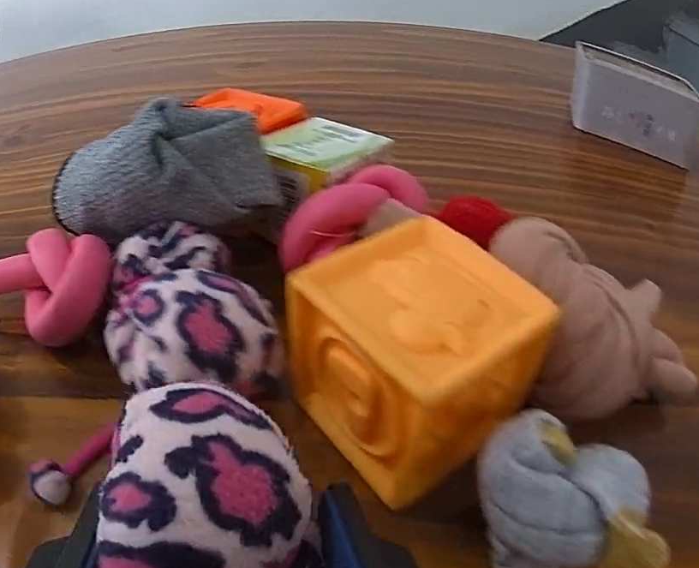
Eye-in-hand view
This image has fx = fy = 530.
<question>Determine whether the pink-and-navy leopard-print plush toy at (205, 505) or point (183, 189) is closer to the camera. Reply in plain English.</question>
<answer>That's the pink-and-navy leopard-print plush toy at (205, 505).</answer>
<question>what is distance of the green carton at (328, 144) to the camera
Roughly is fine. Reply in plain English.</question>
<answer>About 22 centimetres from the camera.</answer>
<question>How far does the camera sit from the orange embossed cube at (410, 345)? Roughly is fine. Reply in plain English.</question>
<answer>Maybe 12 centimetres.</answer>
